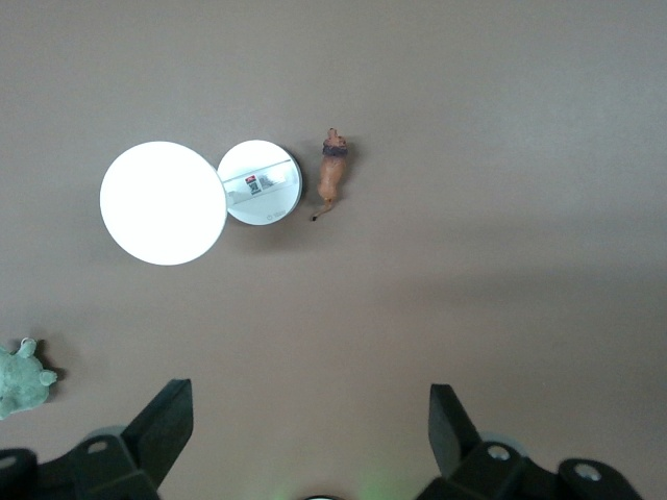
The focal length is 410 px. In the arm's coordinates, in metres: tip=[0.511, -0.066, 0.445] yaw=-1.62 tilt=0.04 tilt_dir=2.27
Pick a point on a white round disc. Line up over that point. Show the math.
White round disc: pixel (163, 202)
Spot straight below the gripper: (339, 260)
Error right in the picture ~ -0.160 m
Error up in the picture ~ 0.089 m
Picture right, in the arm's axes = (cos(yaw), sin(yaw)) = (cos(-1.62), sin(-1.62)) = (-0.049, -0.999)
Picture up, in the arm's axes = (-sin(yaw), cos(yaw)) = (0.999, -0.049)
Move = error right * picture right + error up * picture up = -0.160 * (-0.049, -0.999) + 0.089 * (0.999, -0.049) = (0.097, 0.155) m
New position = tip + move = (0.511, -0.066) + (0.097, 0.155) = (0.608, 0.089) m
Length of the move = sqrt(0.097**2 + 0.155**2) = 0.183 m
Lined up to begin with (within 0.02 m)? 0.183 >= 0.02, so no
